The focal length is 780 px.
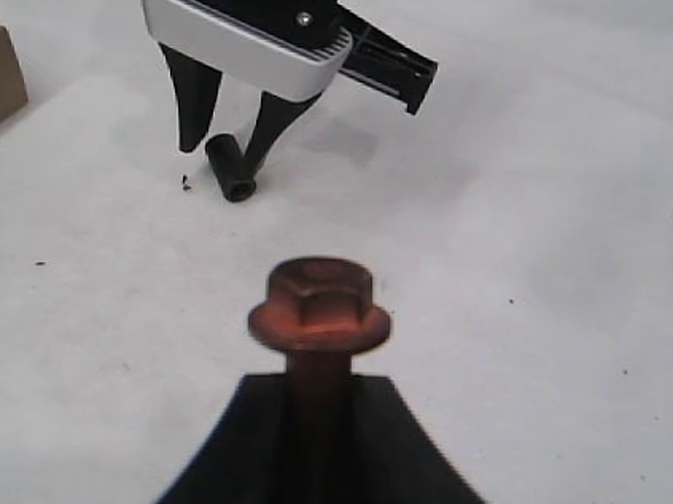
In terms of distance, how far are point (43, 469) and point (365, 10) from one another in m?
0.35

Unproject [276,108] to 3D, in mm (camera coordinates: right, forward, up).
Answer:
(-27, 345, 63)

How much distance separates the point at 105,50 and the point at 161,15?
0.23m

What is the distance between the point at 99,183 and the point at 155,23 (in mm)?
152

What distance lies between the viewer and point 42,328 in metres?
0.35

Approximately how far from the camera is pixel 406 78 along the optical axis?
0.34 metres

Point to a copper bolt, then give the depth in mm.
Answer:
[322,312], 102 mm

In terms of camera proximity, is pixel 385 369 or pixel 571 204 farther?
pixel 571 204

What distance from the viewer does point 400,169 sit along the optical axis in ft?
1.39

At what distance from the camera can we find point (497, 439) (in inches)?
12.82

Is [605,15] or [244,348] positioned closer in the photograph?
[244,348]

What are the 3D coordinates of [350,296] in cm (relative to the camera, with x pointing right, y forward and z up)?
(0.2, 10.3, -0.6)

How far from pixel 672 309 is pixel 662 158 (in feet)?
0.34

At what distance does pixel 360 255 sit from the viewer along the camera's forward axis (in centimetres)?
38.4

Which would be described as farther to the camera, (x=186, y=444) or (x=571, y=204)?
(x=571, y=204)

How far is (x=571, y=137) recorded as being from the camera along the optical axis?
0.44 meters

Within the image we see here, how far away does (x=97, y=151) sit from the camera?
1.386ft

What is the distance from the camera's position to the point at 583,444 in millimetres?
326
